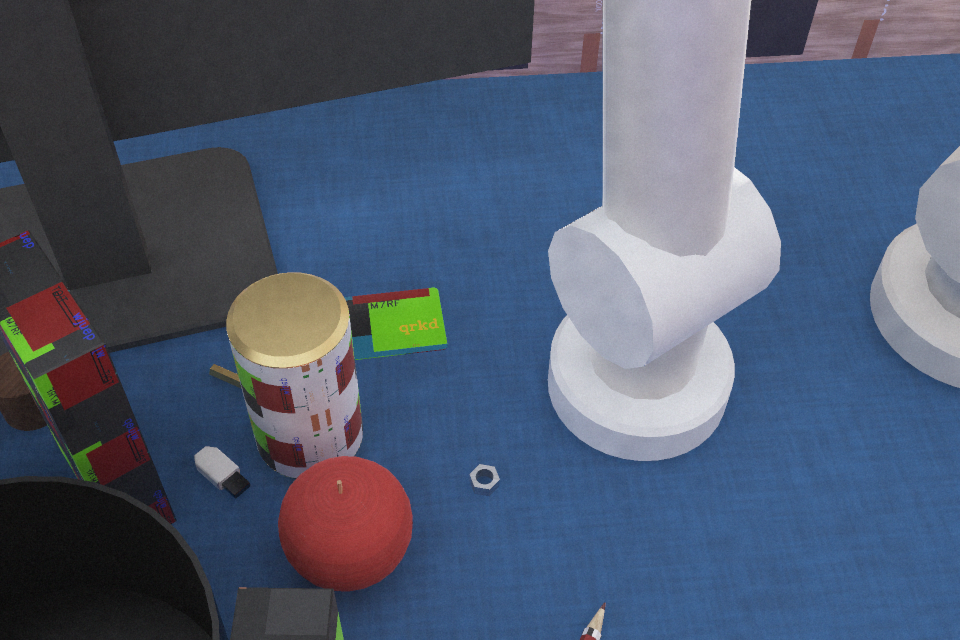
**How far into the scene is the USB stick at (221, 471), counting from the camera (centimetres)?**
The USB stick at (221, 471) sits about 67.5 centimetres away.

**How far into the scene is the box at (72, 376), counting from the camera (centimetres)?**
The box at (72, 376) sits about 53.1 centimetres away.

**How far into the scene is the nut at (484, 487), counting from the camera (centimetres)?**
The nut at (484, 487) sits about 67.2 centimetres away.

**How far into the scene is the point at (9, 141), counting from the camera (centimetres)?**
The point at (9, 141) sits about 65.6 centimetres away.

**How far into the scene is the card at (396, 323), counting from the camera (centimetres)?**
The card at (396, 323) sits about 75.9 centimetres away.

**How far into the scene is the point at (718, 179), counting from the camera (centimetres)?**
The point at (718, 179) sits about 56.1 centimetres away.

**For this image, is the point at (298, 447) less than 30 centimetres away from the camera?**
No

